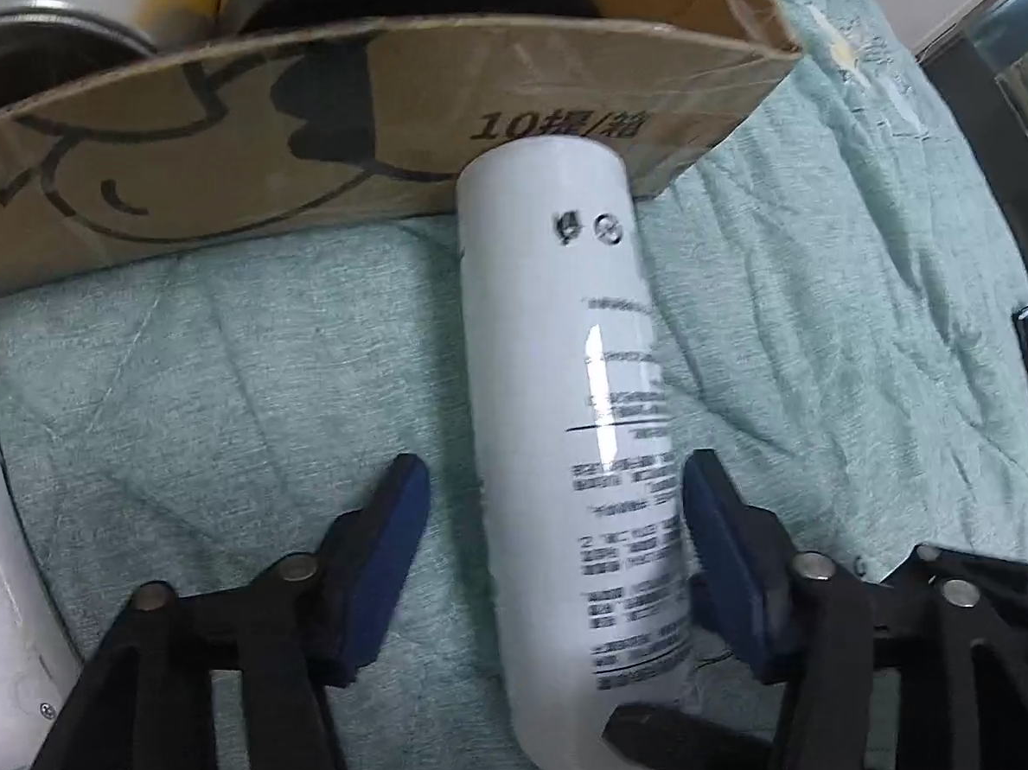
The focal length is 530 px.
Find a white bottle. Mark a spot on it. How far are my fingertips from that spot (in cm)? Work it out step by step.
Where the fingertips would meet: pixel (554, 461), depth ≈ 13.1 cm
White bottle: pixel (606, 465), depth ≈ 10.1 cm
Forward = object depth - fingertip depth = 10.1 - 13.1 = -3.0 cm
Right of the fingertips ≈ 1.0 cm
Down from the fingertips ≈ -0.7 cm
Total distance = sqrt(forward^2 + right^2 + down^2) = sqrt((-3.0)^2 + 1.0^2 + (-0.7)^2) = 3.2 cm
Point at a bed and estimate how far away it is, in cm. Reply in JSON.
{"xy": [857, 327], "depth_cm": 20.1}
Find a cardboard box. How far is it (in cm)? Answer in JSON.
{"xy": [348, 154], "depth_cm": 10.3}
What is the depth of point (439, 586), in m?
0.115
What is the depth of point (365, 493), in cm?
11.6
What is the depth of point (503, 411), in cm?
10.8
